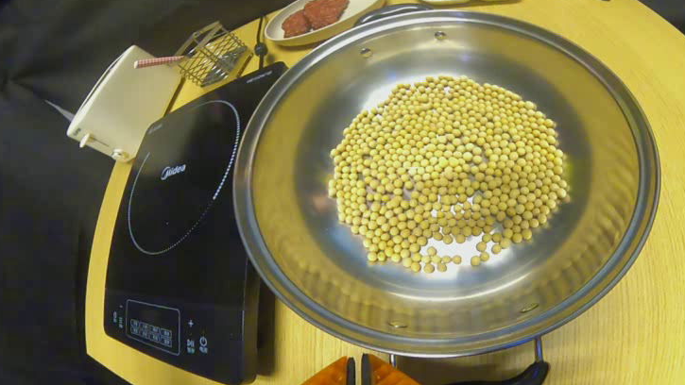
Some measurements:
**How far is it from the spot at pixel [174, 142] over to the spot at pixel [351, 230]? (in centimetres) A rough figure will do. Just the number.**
27

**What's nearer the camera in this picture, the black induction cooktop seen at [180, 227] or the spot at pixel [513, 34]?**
spot at pixel [513, 34]

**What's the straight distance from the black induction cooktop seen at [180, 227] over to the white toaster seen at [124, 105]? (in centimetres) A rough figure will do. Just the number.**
33

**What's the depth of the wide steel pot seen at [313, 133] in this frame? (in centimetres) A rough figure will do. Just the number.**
25

